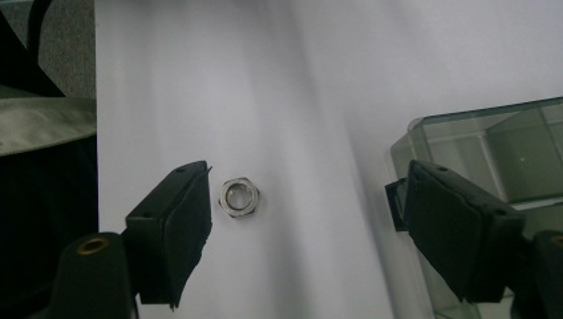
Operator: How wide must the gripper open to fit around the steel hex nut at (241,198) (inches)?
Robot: About 0.8 in
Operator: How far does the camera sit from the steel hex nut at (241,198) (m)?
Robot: About 0.169 m
